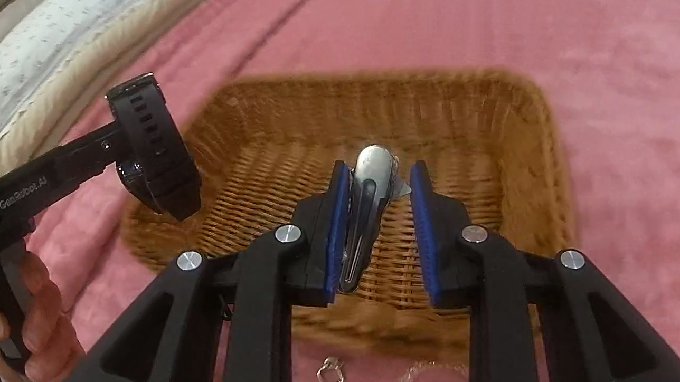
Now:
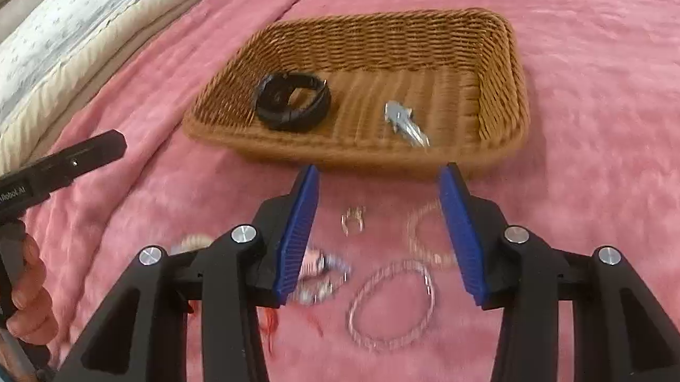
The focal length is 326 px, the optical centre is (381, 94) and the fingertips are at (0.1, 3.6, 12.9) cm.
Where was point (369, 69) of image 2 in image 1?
[354, 147]
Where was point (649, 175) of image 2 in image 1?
out of view
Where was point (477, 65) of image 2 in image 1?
[496, 147]
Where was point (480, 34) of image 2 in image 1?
[503, 106]
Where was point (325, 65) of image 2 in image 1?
[298, 136]
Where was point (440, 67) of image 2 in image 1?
[447, 149]
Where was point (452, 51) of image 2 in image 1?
[463, 127]
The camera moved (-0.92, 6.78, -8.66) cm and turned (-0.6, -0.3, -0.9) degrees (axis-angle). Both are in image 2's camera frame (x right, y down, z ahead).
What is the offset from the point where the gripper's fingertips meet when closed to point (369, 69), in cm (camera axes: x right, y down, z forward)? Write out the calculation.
In image 1: (354, 147)
Lens distortion: small
Corrected for the turn = (354, 147) rotated by (0.6, 0.3, 0.9) degrees = (355, 143)
Disparity in y = 143 - 69 = 74 px
Pixels from centre = 143 - 94 = 49 px
Depth = (focal length × move down - pixels from centre × move ahead) / disparity = (326 × 6.78 - 49 × (-8.66)) / 74 = (2210.28 - (-424.34)) / 74 = 2634.62 / 74 = 35.6 cm
Right of the camera = (x - centre x) × depth / focal length = (369 - 381) × 35.6 / 326 = -1.3 cm
Down from the camera = (y - centre y) × depth / focal length = (69 - 94) × 35.6 / 326 = -2.7 cm
Offset = (right, down, depth) - fingertips = (-1.3, -2.7, 35.6) - (0.1, 3.6, 12.9) = (-1.4, -6.3, 22.7) cm
Between the fingers? no
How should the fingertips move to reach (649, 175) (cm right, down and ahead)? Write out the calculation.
In image 1: out of view, so can't triangulate
Depth by eye ≈ 18.9 cm
Right of the camera ≈ 21.6 cm
Down from the camera ≈ 6.6 cm
Offset = (right, down, depth) - fingertips = (21.6, 6.6, 18.9) - (0.1, 3.6, 12.9) = (21.5, 3.0, 6.0) cm
Between the fingers? no
